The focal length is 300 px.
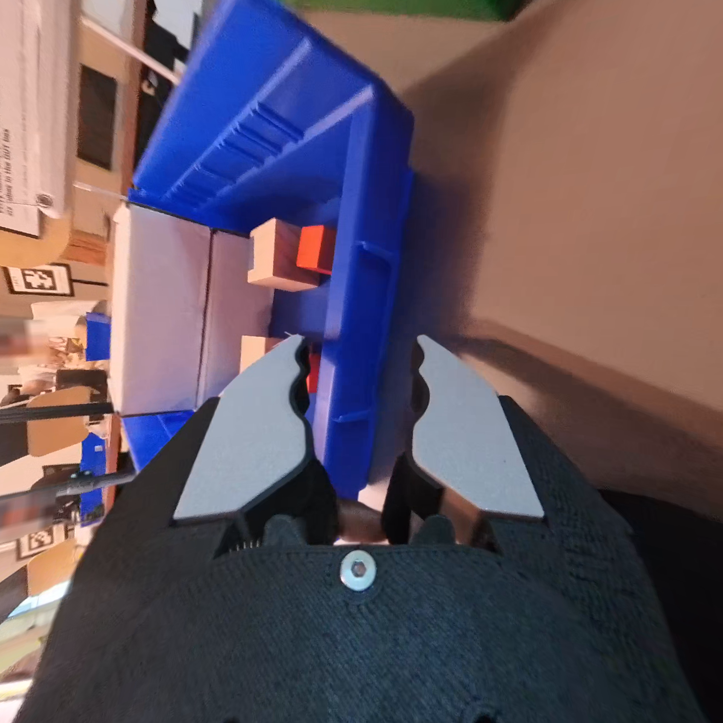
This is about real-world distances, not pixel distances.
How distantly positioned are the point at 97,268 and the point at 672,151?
9.595 ft

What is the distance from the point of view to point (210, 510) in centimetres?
6.2

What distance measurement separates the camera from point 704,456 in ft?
0.287

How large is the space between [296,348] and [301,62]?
108mm

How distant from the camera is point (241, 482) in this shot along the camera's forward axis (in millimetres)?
67

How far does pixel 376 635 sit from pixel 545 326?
0.380ft

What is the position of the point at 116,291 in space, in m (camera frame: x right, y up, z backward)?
(-0.205, 0.059, -0.254)

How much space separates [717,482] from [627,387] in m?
0.032

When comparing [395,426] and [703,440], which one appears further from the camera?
[395,426]

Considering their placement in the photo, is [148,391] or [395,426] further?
[148,391]

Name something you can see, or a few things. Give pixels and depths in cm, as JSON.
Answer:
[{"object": "red cube", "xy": [314, 250], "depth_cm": 18.9}, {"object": "wooden cube", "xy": [273, 254], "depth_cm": 19.9}, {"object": "blue bin", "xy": [364, 219], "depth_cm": 12.9}, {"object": "white mailer box", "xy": [160, 297], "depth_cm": 22.6}]

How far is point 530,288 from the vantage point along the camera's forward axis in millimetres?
123

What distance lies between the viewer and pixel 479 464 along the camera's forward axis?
2.79 inches

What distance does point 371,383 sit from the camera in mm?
151

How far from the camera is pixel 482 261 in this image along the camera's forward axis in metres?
0.138

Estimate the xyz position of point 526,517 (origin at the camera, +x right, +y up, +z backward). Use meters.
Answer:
(0.033, -0.031, -0.061)

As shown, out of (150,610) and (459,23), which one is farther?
(459,23)

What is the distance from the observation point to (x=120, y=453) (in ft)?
5.740
